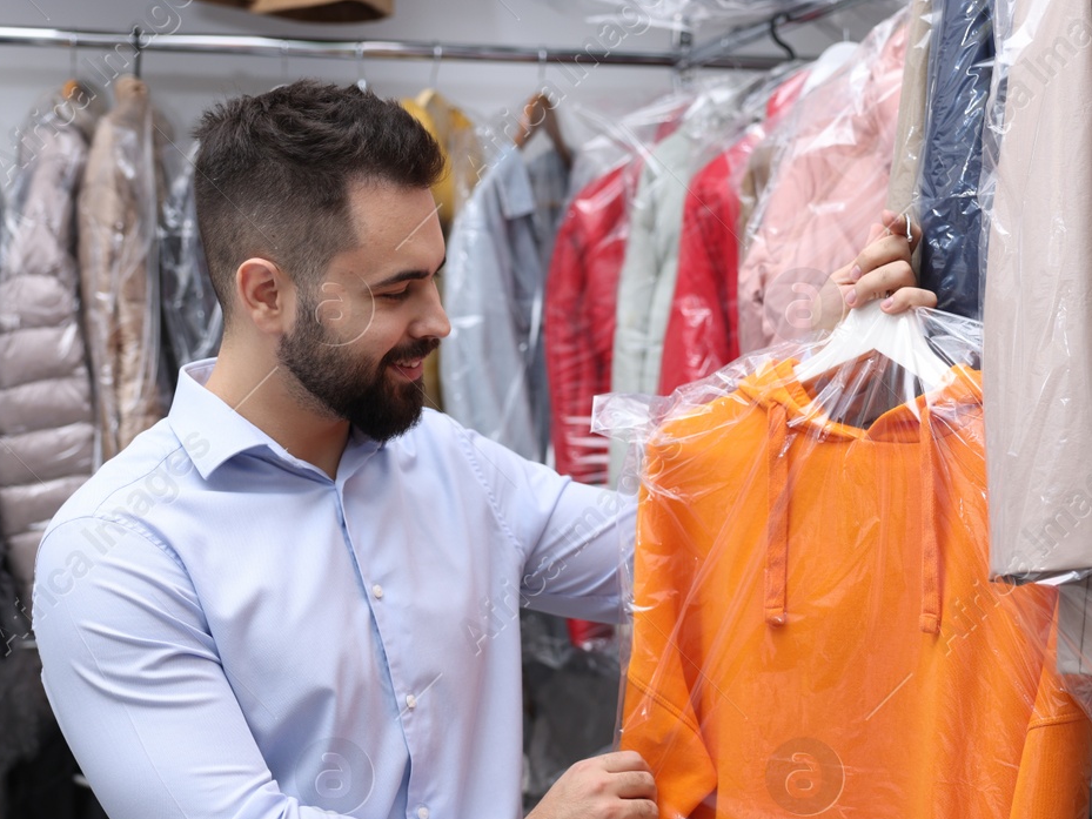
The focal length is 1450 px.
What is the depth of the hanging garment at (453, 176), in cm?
230.3
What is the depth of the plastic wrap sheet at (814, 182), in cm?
169.2
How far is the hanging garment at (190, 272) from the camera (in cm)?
211.1
